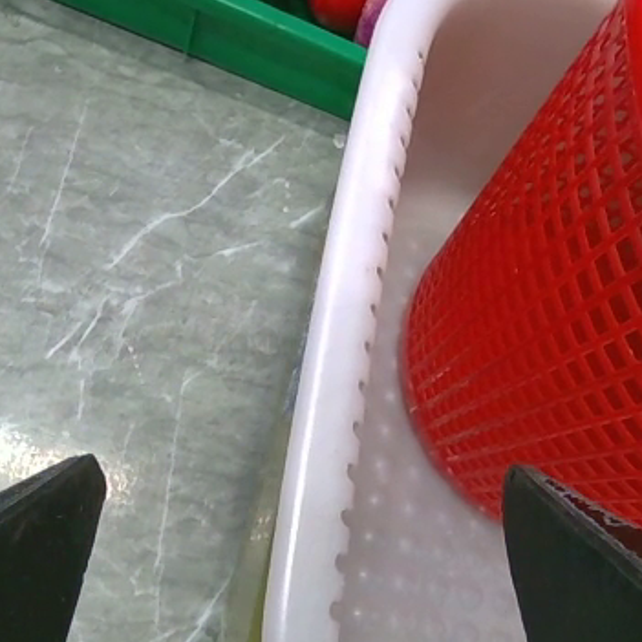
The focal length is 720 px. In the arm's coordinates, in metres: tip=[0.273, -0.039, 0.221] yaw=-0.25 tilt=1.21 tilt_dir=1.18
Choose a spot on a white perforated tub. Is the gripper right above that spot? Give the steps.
White perforated tub: at (315, 498)
Going straight down, the gripper lands at: (162, 552)
Error right in the picture ≈ 0.015 m
Error up in the picture ≈ 0.002 m
Picture right, in the arm's axes = (cos(yaw), sin(yaw)) = (cos(-0.25), sin(-0.25)) = (0.969, -0.247)
Picture up, in the arm's axes = (-sin(yaw), cos(yaw)) = (0.247, 0.969)
Move = error right * picture right + error up * picture up = 0.015 * (0.969, -0.247) + 0.002 * (0.247, 0.969) = (0.015, -0.002) m
New position = tip + move = (0.273, -0.039) + (0.015, -0.002) = (0.288, -0.041) m
Distance to move = sqrt(0.015^2 + (-0.002)^2) = 0.015 m
Lined up (within 0.02 m)? 0.015 < 0.02, so yes
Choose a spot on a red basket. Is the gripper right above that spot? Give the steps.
Red basket: at (604, 315)
Going straight down, the gripper lands at: (162, 552)
Error right in the picture ≈ 0.088 m
Error up in the picture ≈ 0.052 m
Picture right, in the arm's axes = (cos(yaw), sin(yaw)) = (cos(-0.25), sin(-0.25)) = (0.969, -0.247)
Picture up, in the arm's axes = (-sin(yaw), cos(yaw)) = (0.247, 0.969)
Move = error right * picture right + error up * picture up = 0.088 * (0.969, -0.247) + 0.052 * (0.247, 0.969) = (0.098, 0.029) m
New position = tip + move = (0.273, -0.039) + (0.098, 0.029) = (0.371, -0.010) m
Distance to move = sqrt(0.098^2 + 0.029^2) = 0.102 m
Lined up (within 0.02 m)? 0.102 >= 0.02, so no
